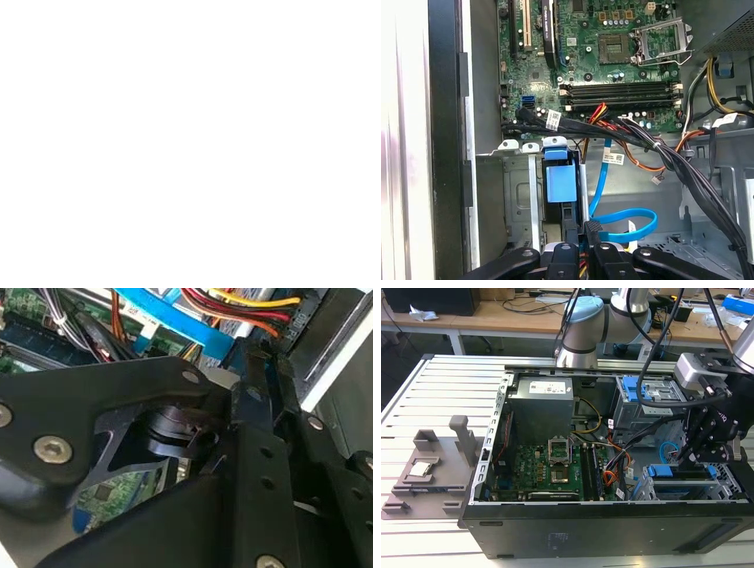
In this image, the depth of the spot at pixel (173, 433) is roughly 12 cm.
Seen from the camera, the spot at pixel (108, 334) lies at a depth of 26 cm.
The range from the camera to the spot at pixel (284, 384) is 13 cm.
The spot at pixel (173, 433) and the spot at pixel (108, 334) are 16 cm apart.
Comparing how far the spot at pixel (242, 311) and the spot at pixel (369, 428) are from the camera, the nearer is the spot at pixel (242, 311).
